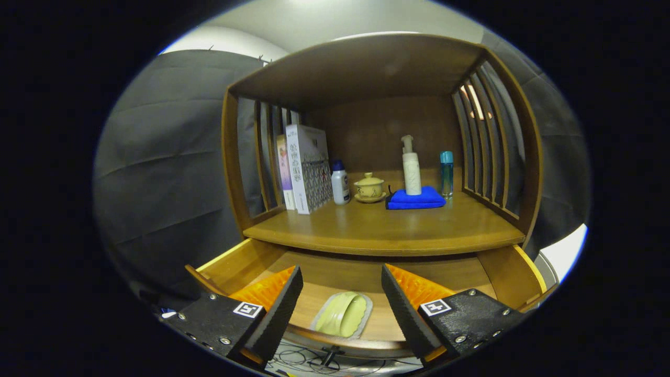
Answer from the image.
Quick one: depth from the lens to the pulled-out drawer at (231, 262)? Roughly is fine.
0.27 metres
